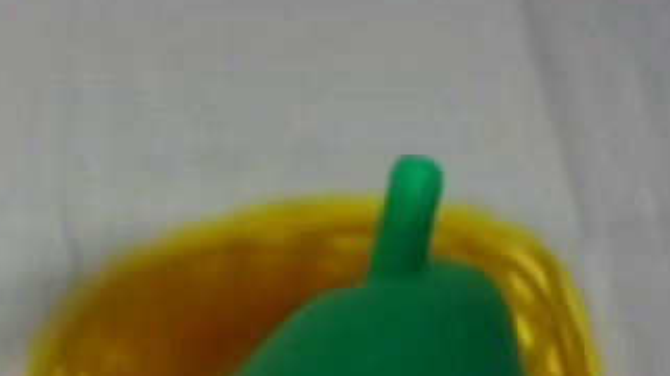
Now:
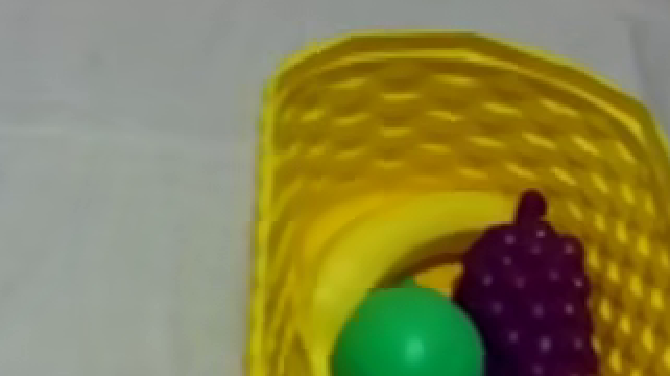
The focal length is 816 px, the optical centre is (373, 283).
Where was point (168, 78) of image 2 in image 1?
out of view
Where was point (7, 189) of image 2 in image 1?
out of view
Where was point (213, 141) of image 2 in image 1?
out of view
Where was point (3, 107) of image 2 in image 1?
out of view
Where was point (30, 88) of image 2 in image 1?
out of view
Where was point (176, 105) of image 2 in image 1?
out of view
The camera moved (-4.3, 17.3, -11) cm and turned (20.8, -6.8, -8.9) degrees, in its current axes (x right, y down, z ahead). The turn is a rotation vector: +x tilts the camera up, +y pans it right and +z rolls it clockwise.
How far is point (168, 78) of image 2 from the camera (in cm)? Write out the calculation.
Same point in image 1: out of view, so can't triangulate
Depth ≈ 44.9 cm
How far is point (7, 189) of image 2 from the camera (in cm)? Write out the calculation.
Same point in image 1: out of view, so can't triangulate
Depth ≈ 39.3 cm
